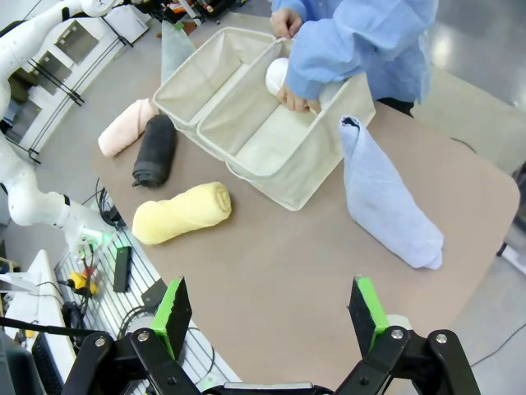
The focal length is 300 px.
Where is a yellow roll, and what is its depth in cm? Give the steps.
Location: (201, 207)
Endpoints: (175, 196), (186, 231)
Size in pixels = sqrt((186 - 175)^2 + (231 - 196)^2) = 37 px
Actual size ≈ 7.5 cm
Distance = focal length * actual size / size in pixels = 300 * 7.5 / 37 = 60.8 cm
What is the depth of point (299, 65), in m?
0.46
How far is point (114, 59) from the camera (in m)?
3.52
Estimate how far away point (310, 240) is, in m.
0.53
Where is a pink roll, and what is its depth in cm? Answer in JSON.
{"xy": [128, 125], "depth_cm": 81.8}
